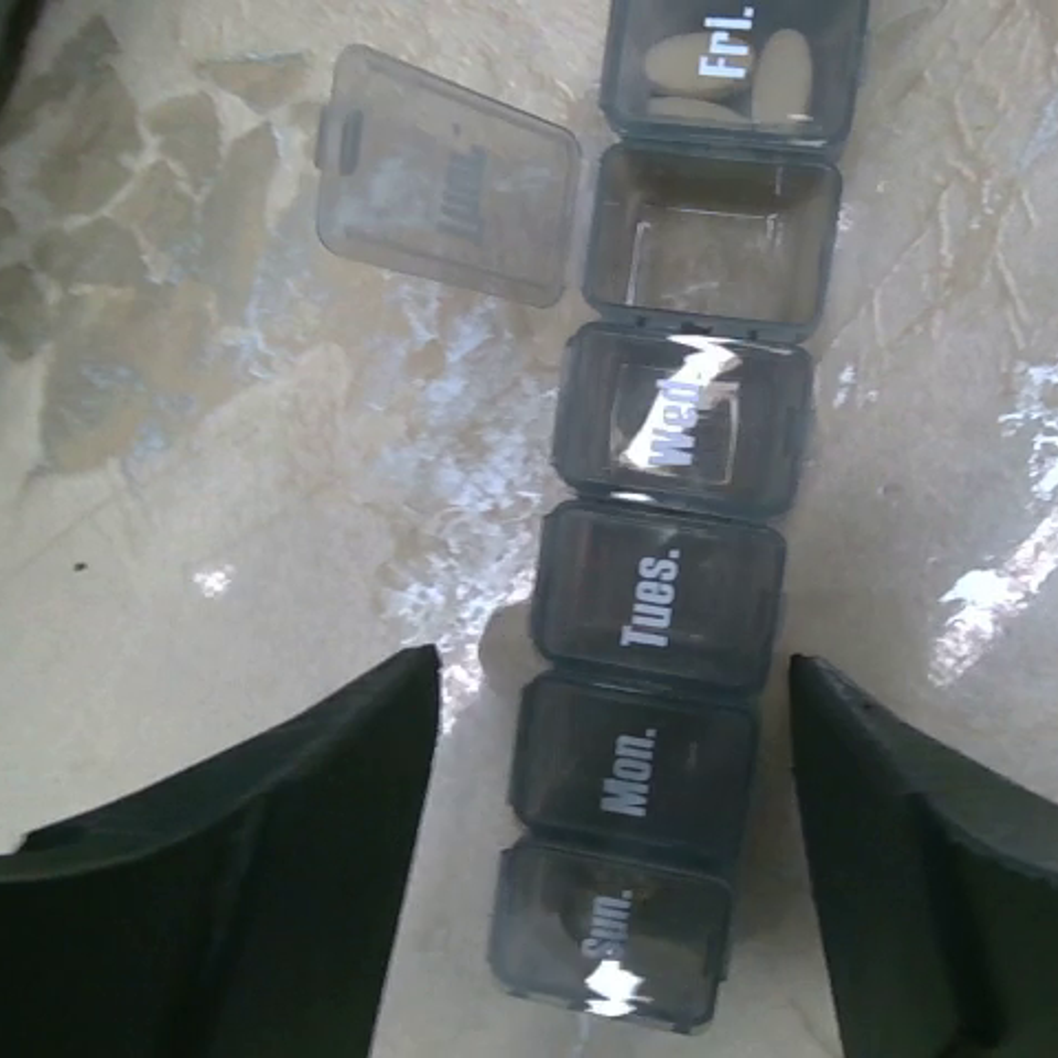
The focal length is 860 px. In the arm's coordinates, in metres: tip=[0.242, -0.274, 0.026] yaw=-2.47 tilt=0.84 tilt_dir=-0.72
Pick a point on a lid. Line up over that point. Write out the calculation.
Lid: at (448, 186)
Spot straight below the gripper: (612, 677)
Gap right in the image ≈ -0.019 m
Gap up in the image ≈ 0.075 m
Image right, in the arm's axes = (cos(yaw), sin(yaw)) = (cos(-2.47), sin(-2.47)) = (-0.783, -0.622)
Image up, in the arm's axes = (-sin(yaw), cos(yaw)) = (0.622, -0.783)
Move = gap right * image right + gap up * image up = -0.019 * (-0.783, -0.622) + 0.075 * (0.622, -0.783) = (0.062, -0.047) m
Goal = tip + move = (0.242, -0.274) + (0.062, -0.047) = (0.304, -0.321) m
Distance to move = sqrt(0.062^2 + (-0.047)^2) = 0.078 m
Lined up before moving (within 0.02 m)? 0.078 >= 0.02, so no
